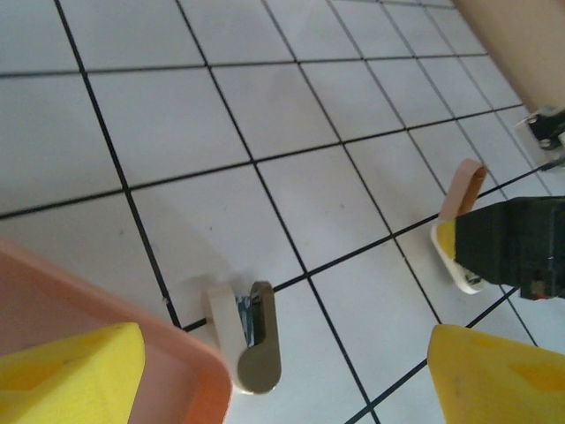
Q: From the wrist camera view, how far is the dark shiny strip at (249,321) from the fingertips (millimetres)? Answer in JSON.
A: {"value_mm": 124}
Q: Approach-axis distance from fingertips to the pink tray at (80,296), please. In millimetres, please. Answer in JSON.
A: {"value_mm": 75}
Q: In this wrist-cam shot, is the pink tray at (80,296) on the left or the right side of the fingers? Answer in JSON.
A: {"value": "left"}
